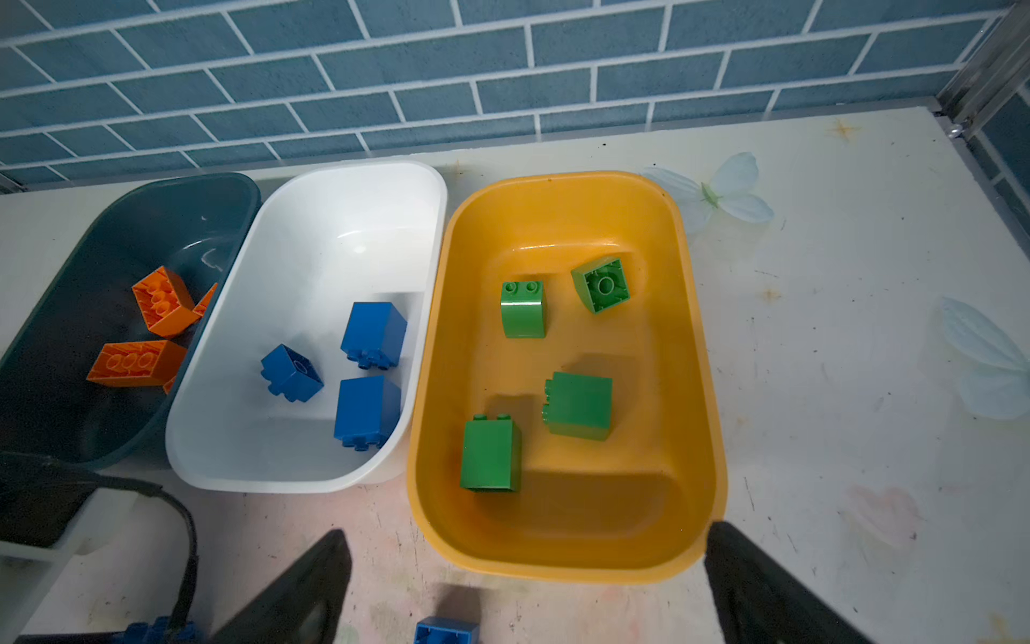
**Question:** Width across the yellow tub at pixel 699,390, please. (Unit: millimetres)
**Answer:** 165 millimetres.

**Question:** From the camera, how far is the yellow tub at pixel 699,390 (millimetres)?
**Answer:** 200 millimetres.

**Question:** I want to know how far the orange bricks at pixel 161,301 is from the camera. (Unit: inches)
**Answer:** 13 inches.

